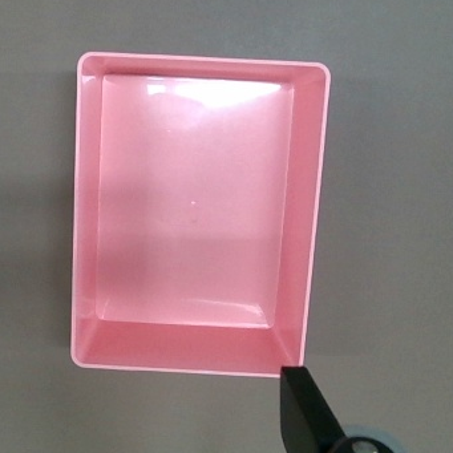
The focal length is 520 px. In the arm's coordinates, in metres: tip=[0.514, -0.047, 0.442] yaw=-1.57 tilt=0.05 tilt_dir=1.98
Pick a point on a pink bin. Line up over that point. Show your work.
Pink bin: pixel (199, 150)
Spot straight below the gripper: (166, 189)
Error right in the picture ≈ 0.039 m
Error up in the picture ≈ 0.044 m
Picture right, in the arm's axes = (cos(yaw), sin(yaw)) = (cos(-1.57), sin(-1.57)) = (0.001, -1.000)
Picture up, in the arm's axes = (-sin(yaw), cos(yaw)) = (1.000, 0.001)
Move = error right * picture right + error up * picture up = 0.039 * (0.001, -1.000) + 0.044 * (1.000, 0.001) = (0.044, -0.039) m
New position = tip + move = (0.514, -0.047) + (0.044, -0.039) = (0.558, -0.086) m
Distance to move = sqrt(0.044^2 + (-0.039)^2) = 0.059 m
Lined up before moving (within 0.02 m)? 0.059 >= 0.02, so no
